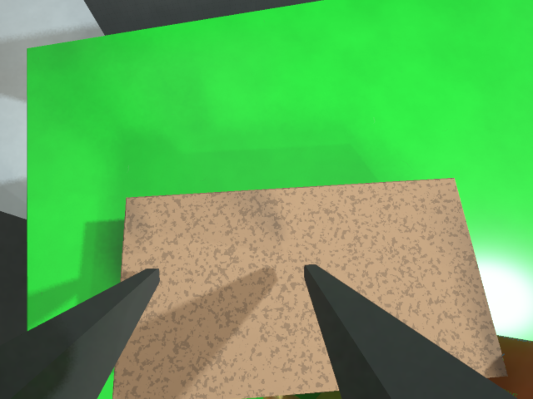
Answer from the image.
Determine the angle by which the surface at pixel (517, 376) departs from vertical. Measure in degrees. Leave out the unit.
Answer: 0
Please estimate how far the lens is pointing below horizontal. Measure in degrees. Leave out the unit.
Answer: 73
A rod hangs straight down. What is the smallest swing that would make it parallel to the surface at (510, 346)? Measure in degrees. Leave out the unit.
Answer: 0
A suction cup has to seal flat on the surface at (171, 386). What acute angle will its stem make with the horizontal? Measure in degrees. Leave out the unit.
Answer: 90
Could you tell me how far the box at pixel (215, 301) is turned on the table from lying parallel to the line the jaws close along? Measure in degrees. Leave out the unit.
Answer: 2
